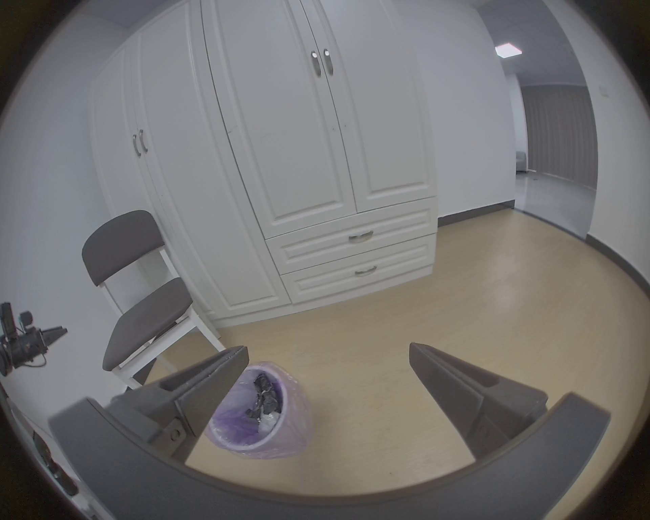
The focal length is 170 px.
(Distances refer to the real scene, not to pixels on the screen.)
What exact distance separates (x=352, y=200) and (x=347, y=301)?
1.717 ft

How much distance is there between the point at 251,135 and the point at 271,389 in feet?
2.687

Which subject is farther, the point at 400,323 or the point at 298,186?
the point at 400,323

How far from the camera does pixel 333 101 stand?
493 mm

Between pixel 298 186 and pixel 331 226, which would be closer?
pixel 298 186

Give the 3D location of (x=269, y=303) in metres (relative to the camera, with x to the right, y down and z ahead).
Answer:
(-0.282, 0.221, 0.873)

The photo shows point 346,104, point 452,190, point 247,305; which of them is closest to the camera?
point 346,104

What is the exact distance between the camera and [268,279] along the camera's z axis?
80.3 centimetres

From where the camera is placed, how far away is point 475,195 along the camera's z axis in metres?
1.265

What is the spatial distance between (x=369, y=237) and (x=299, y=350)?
586mm

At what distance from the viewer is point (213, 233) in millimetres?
670

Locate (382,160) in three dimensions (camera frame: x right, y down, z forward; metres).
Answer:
(0.224, -0.388, 0.612)

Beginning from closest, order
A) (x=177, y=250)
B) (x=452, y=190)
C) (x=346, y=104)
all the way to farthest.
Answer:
1. (x=346, y=104)
2. (x=177, y=250)
3. (x=452, y=190)

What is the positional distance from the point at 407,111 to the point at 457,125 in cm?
98.1

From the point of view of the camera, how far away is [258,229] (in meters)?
0.688

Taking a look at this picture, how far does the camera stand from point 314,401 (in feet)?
1.680

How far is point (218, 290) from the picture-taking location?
805 mm

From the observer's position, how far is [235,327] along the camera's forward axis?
0.934 metres

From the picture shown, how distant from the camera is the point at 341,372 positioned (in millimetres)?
588

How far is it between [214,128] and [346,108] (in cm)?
48.8

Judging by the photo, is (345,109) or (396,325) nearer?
(345,109)

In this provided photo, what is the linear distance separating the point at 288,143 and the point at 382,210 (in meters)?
0.456

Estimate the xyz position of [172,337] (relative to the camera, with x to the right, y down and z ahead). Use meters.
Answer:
(-0.474, 0.239, 0.409)
